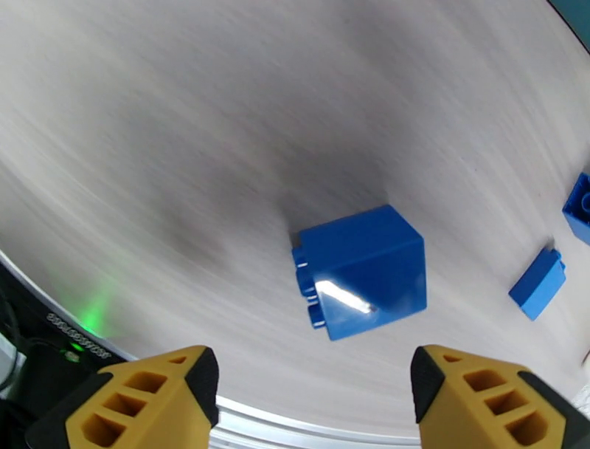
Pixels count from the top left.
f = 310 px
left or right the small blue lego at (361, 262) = right
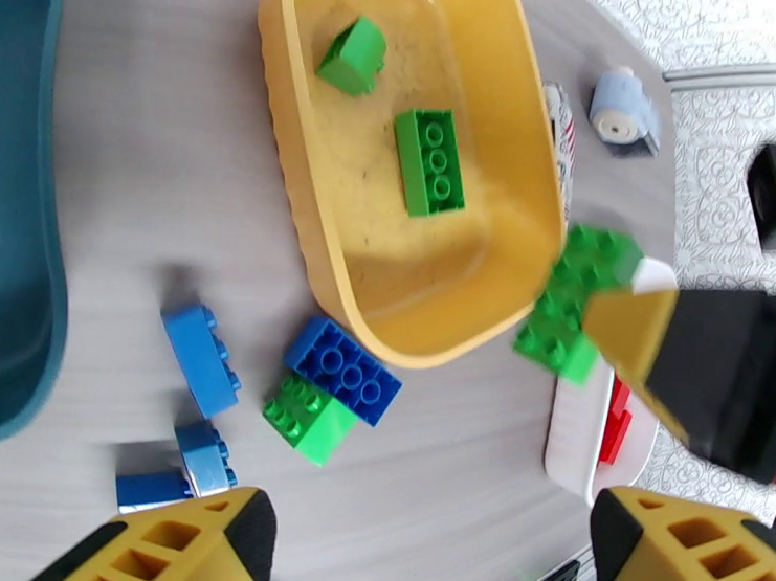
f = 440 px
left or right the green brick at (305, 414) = left
